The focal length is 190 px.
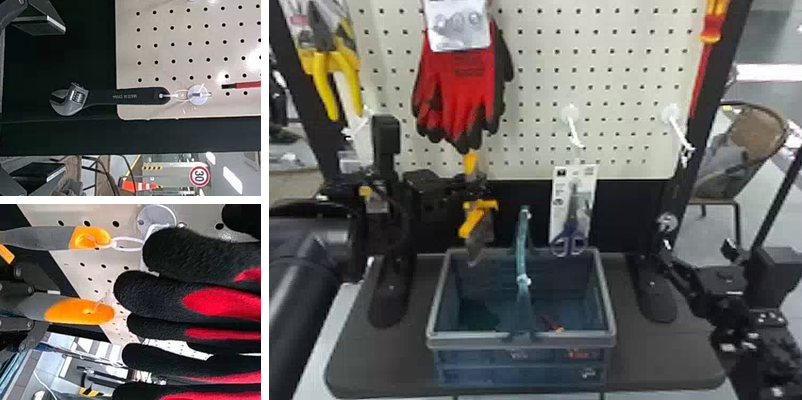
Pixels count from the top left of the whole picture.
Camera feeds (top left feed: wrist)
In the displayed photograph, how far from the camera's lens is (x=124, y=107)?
322mm

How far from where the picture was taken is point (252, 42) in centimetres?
28.7

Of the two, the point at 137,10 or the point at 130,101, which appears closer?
the point at 130,101

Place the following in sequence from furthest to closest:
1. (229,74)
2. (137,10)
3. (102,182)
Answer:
(102,182)
(137,10)
(229,74)

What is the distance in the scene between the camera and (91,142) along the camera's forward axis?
368mm

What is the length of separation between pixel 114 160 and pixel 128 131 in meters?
3.01

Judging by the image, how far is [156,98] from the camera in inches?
8.76

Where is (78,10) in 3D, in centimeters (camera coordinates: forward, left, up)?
(39.9, 10.4, 17.9)

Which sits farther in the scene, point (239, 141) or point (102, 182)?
point (102, 182)

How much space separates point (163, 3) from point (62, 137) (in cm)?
30.9

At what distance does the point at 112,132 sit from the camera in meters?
0.36

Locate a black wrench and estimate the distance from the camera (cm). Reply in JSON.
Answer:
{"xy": [110, 97], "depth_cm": 23.4}

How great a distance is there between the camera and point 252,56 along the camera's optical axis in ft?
0.94

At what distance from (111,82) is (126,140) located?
0.375ft

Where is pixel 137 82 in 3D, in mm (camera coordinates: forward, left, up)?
(323, -13, 27)

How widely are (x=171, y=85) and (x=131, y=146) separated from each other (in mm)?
137

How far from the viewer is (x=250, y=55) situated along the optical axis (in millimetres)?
287

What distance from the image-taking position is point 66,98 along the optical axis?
24.0 centimetres
